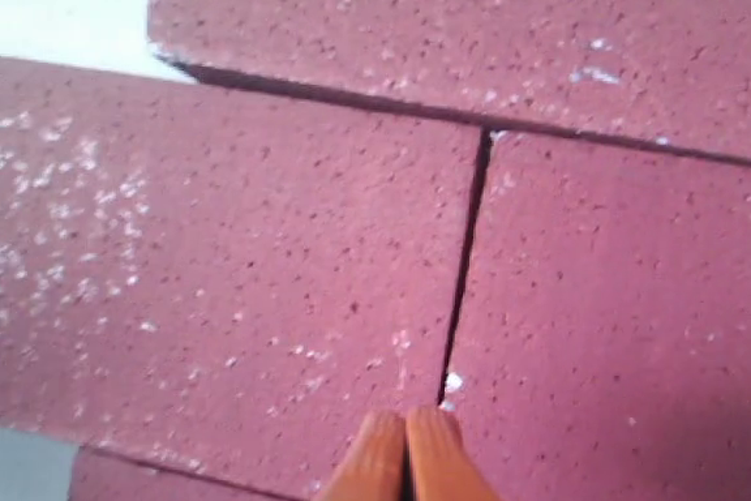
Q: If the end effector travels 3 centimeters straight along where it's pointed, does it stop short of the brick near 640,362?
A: Yes.
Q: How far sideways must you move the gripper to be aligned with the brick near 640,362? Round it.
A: Probably 6 centimeters to the right.
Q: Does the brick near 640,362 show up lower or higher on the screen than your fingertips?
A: In the camera image, the brick near 640,362 appears higher than the fingertips.
